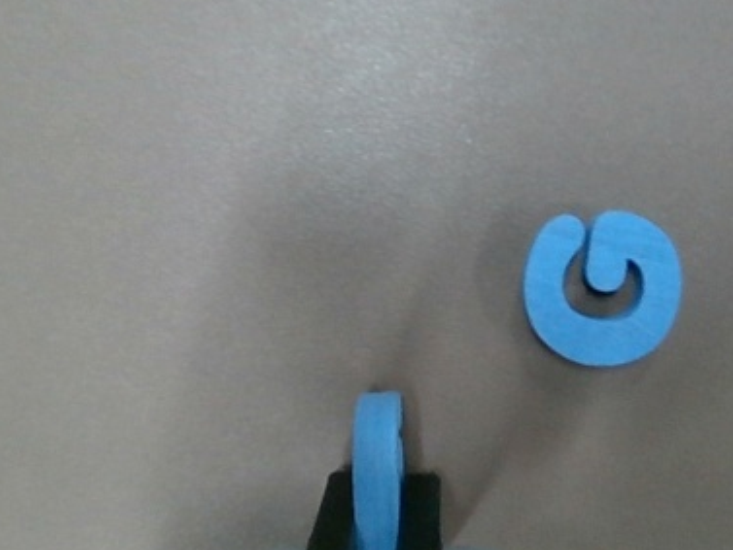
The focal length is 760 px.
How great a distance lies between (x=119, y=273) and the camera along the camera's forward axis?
16.3 cm

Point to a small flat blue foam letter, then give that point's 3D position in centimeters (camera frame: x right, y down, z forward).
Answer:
(378, 479), at (0.2, 3.8, 14.3)

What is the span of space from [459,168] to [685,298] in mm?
54

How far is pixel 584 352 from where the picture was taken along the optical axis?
148mm

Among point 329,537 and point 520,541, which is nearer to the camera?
point 329,537

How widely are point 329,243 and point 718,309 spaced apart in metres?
0.082

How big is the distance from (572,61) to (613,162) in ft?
0.073

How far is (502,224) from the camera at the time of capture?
153 millimetres

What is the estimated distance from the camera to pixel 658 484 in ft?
0.506

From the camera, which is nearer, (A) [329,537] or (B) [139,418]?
(A) [329,537]

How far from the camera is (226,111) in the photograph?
0.517 ft

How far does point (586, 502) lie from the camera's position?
0.156 metres

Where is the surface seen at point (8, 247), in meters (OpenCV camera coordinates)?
(-0.075, -0.006, 0.165)

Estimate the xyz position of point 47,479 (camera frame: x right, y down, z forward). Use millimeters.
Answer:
(-67, 43, 168)

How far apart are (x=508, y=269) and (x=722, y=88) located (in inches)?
2.26

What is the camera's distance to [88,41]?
159mm

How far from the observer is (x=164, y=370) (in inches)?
6.44
